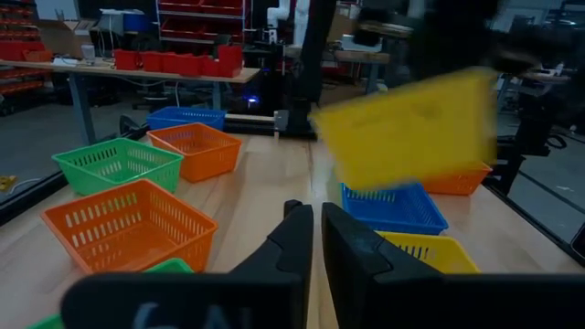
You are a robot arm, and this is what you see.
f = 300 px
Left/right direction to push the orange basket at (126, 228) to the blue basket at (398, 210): right.
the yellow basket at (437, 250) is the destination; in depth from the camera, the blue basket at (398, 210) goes closer
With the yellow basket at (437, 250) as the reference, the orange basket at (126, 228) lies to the left in the picture.
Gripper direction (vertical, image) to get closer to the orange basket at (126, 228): down.
